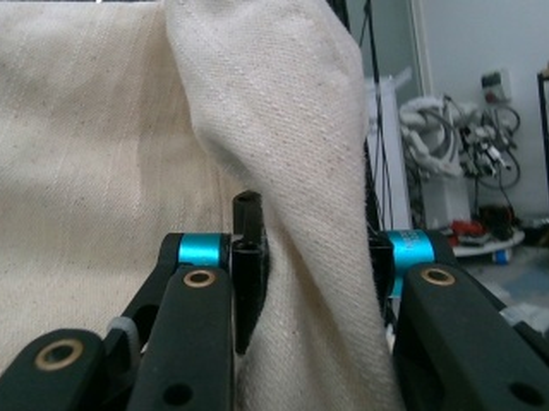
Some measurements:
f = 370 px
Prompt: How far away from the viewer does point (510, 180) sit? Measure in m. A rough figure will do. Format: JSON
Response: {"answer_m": 3.2}

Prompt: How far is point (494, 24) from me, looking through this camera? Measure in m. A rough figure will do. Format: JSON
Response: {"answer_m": 3.1}

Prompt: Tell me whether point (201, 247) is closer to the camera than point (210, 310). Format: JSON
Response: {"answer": false}

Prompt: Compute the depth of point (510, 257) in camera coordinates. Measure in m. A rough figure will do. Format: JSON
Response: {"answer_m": 2.8}

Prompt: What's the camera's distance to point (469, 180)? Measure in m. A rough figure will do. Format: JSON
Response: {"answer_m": 3.2}

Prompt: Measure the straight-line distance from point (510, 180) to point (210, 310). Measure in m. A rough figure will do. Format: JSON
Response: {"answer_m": 3.7}

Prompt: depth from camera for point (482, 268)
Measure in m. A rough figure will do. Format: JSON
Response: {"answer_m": 2.7}

